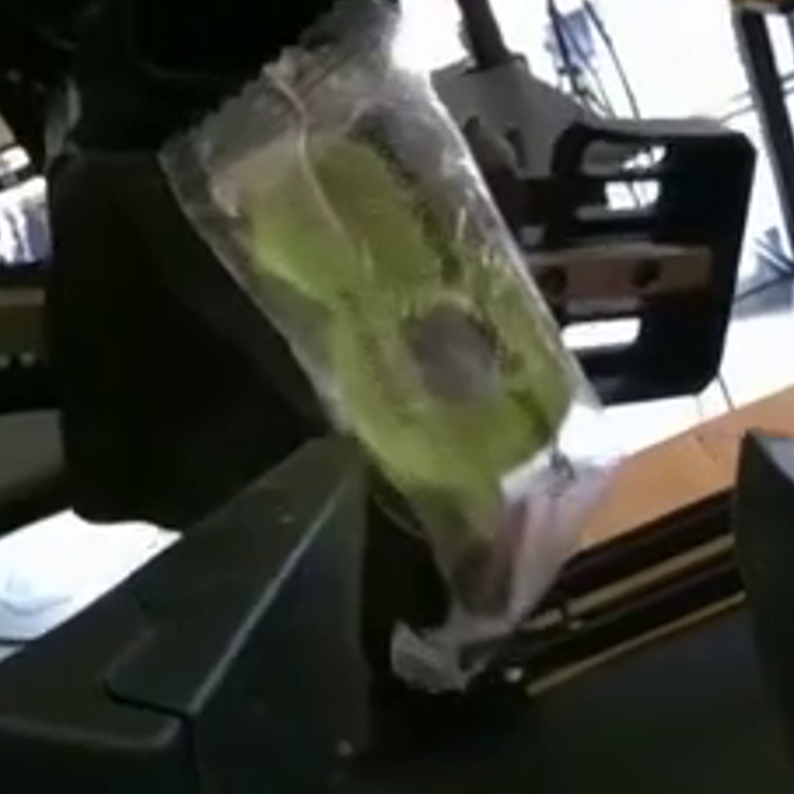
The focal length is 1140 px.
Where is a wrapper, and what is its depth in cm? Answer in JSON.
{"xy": [323, 180], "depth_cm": 12.8}
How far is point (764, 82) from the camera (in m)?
2.674
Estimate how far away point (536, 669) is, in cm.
67.6
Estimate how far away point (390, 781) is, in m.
0.644
